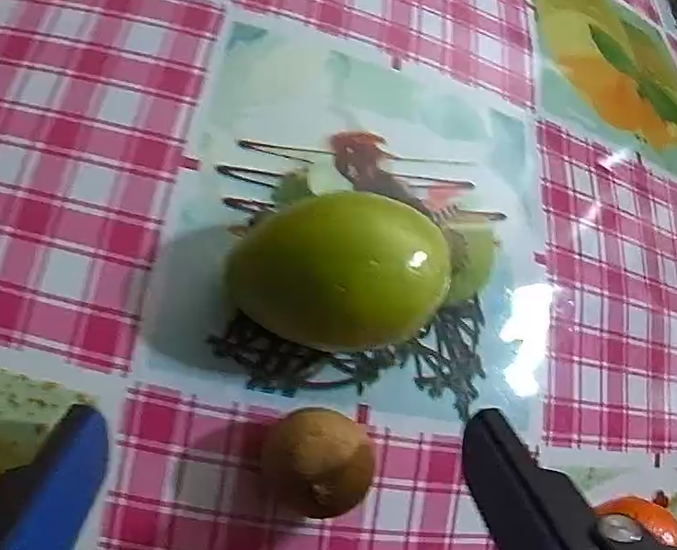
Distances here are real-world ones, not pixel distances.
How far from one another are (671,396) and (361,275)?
0.502 feet

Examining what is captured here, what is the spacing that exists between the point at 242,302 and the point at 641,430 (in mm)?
152

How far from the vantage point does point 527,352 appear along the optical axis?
0.172 metres

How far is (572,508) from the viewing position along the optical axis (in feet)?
0.268

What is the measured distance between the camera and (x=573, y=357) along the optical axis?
0.585 feet

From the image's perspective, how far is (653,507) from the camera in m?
0.139

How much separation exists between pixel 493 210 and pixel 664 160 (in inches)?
4.71

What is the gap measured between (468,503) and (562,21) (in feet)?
0.702

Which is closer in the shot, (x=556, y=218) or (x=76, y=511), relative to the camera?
(x=76, y=511)

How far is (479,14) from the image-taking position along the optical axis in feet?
0.695

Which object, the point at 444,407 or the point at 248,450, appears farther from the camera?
the point at 444,407

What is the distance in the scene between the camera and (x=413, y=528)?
5.62 inches

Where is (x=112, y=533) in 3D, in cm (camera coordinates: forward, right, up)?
(11.6, -5.2, -6.2)

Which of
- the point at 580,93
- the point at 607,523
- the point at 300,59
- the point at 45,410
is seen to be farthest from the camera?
the point at 580,93

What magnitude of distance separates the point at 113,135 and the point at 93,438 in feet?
0.287

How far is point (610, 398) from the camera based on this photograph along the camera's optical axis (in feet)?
0.588

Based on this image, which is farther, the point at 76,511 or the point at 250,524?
the point at 250,524

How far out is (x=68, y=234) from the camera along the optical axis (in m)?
0.133

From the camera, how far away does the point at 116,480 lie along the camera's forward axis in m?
0.121

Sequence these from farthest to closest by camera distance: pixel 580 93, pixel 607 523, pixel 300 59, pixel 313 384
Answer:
pixel 580 93 > pixel 300 59 > pixel 313 384 > pixel 607 523

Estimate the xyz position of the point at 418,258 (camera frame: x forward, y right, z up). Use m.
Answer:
(0.130, 0.019, 0.004)

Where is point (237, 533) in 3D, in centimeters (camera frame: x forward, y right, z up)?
(12.7, -2.4, -6.4)

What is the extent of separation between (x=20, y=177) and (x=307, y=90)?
0.091 metres
